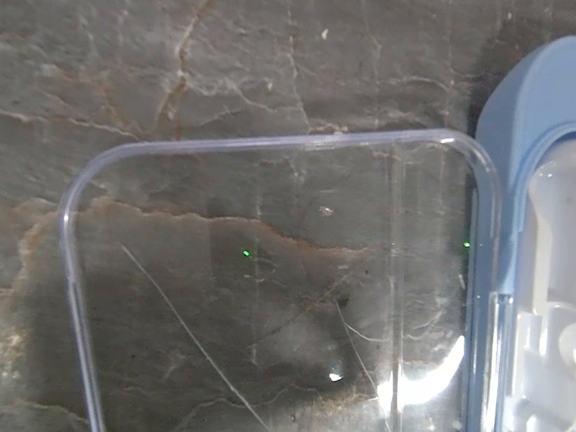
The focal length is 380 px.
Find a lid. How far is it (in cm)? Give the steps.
Pixel: (280, 270)
Opposite edges: (83, 375), (488, 369)
Size in pixels = sqrt((488 - 83)^2 + (375 - 369)^2) = 405 px
Physical size: about 10.9 cm
Depth = focal length * physical size / size in pixels = 380 * 10.9 / 405 = 10.2 cm
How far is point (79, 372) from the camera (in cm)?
9.0
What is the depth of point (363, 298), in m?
0.109
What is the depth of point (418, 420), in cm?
12.3
